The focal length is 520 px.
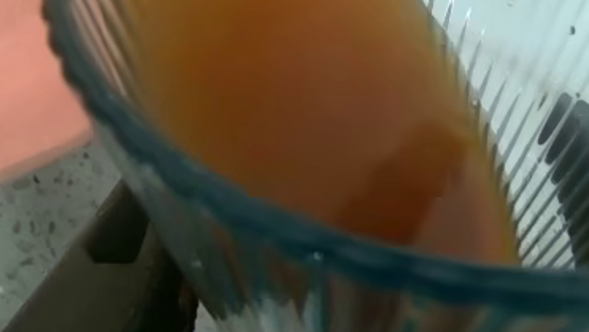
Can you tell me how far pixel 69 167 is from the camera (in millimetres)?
178

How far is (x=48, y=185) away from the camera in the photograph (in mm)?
173

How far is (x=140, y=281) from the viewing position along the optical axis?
7.9 cm

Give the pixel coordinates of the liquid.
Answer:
(302, 48)

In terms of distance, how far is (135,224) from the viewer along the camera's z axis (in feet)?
0.288

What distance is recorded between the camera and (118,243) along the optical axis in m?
0.084

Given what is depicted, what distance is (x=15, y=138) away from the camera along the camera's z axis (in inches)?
4.16

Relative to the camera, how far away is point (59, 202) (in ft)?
0.574

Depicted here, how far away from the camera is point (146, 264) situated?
0.267ft
